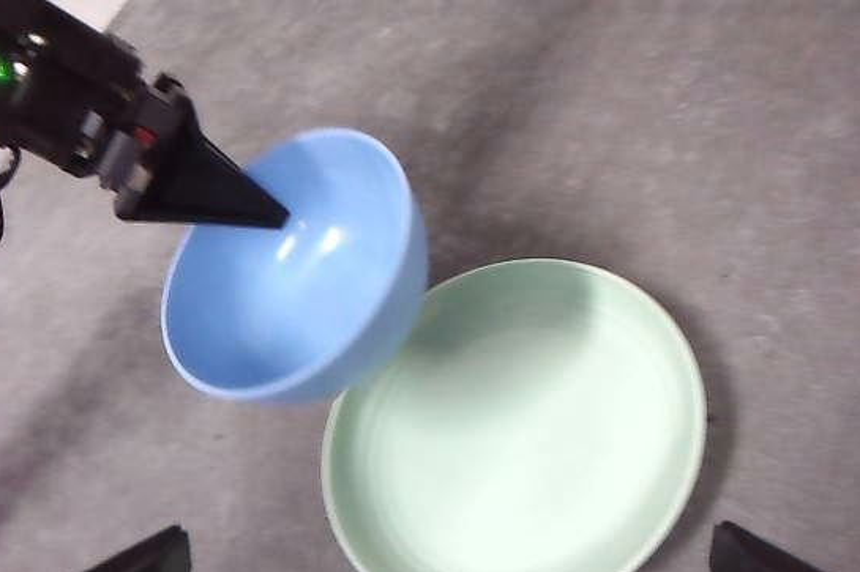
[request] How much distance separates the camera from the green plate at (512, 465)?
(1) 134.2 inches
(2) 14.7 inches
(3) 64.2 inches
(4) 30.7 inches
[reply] (2) 14.7 inches
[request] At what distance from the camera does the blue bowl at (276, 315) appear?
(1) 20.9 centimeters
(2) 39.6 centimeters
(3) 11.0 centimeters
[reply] (2) 39.6 centimeters
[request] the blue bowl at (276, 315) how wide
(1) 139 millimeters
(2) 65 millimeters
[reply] (1) 139 millimeters
